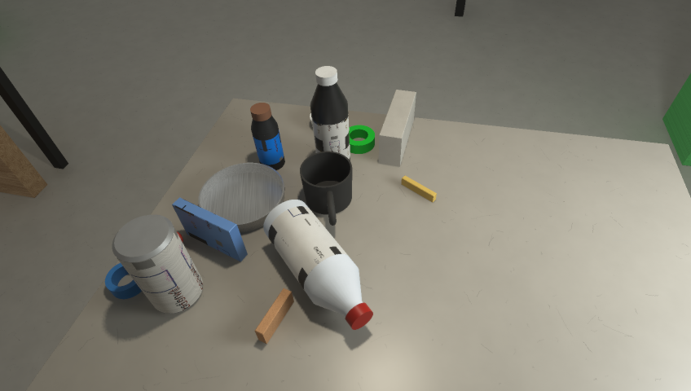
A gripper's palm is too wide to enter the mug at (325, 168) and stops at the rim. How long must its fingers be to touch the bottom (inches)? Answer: 2
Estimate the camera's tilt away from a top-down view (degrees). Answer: 43
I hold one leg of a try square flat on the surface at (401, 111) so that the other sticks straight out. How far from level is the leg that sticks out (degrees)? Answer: 90
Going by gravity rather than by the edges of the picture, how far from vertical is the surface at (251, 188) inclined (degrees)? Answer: 90
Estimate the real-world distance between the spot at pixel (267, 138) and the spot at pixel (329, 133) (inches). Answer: 4
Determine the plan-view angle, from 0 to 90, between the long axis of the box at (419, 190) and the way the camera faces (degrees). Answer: 44
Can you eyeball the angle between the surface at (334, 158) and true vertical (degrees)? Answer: 2
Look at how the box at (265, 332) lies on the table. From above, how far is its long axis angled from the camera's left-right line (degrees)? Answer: 63
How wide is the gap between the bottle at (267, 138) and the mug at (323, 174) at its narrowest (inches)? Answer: 3
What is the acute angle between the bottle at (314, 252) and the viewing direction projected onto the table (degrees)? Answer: 31
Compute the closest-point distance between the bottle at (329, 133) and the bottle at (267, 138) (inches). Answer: 2
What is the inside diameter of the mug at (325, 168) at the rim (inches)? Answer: 3
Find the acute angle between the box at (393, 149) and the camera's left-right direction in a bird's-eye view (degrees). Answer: 74
